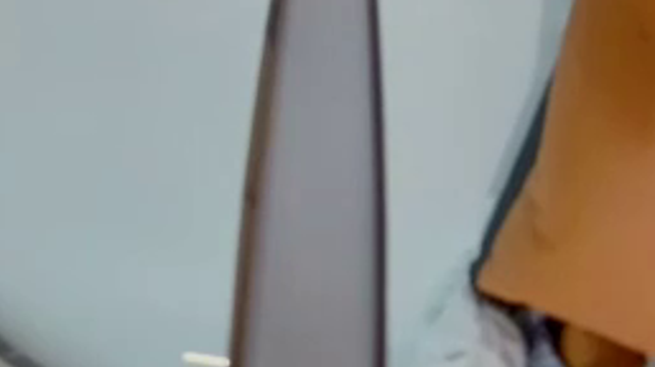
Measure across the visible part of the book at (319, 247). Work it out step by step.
True size ≈ 3.9 cm
Edge pixels: (240, 244), (382, 251)
Size in pixels = √((382 - 240)² + (251 - 244)²) = 142 px
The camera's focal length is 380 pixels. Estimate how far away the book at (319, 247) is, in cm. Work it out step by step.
Depth = focal length · true size / size in pixels = 380 · 3.9 / 142 = 10.4 cm
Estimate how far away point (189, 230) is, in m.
0.718
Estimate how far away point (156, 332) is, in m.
1.165
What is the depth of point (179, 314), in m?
1.029
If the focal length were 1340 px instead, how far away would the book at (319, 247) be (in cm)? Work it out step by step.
Depth = focal length · true size / size in pixels = 1340 · 3.9 / 142 = 36.8 cm
